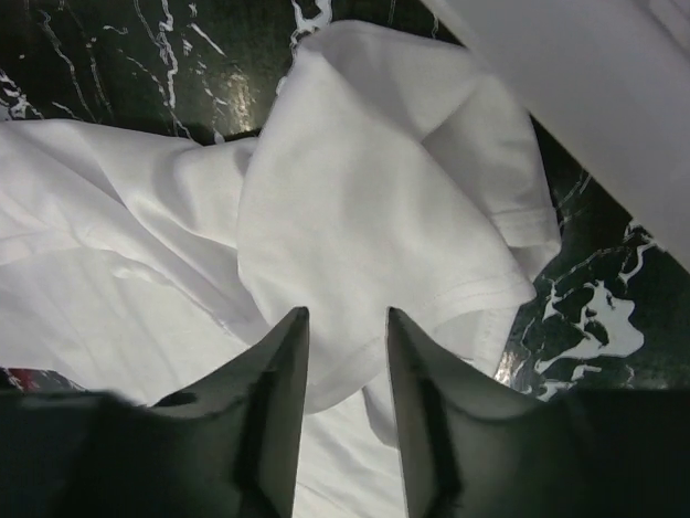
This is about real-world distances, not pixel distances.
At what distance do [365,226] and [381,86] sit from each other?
0.188 feet

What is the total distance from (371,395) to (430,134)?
171 millimetres

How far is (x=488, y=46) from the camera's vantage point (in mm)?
142

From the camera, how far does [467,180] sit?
0.161 m

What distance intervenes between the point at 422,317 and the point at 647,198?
0.345 feet

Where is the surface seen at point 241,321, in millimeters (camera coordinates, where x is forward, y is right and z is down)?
(232, -56, 34)

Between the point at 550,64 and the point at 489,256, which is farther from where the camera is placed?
the point at 489,256

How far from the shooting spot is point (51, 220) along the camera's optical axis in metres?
0.253

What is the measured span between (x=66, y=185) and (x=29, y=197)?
0.030 m

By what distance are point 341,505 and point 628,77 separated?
0.367m

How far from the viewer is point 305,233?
0.618 ft

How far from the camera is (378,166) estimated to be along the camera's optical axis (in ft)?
0.541

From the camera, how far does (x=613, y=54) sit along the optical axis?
127 millimetres

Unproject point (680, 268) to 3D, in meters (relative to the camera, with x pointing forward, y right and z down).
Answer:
(0.157, 0.124, 0.004)

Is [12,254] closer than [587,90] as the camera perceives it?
No

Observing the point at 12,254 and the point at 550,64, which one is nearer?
the point at 550,64

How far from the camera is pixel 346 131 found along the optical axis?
15.7cm

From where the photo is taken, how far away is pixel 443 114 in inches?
5.89

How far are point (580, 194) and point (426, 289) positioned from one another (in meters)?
0.075

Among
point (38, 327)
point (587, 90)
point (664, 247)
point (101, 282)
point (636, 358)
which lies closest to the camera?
point (587, 90)

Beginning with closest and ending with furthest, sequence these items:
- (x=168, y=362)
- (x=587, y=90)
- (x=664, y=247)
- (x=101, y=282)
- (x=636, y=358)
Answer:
1. (x=587, y=90)
2. (x=664, y=247)
3. (x=636, y=358)
4. (x=101, y=282)
5. (x=168, y=362)

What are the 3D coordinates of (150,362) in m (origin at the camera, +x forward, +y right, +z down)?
(0.360, -0.162, 0.087)

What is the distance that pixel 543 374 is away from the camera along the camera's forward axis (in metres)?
0.208
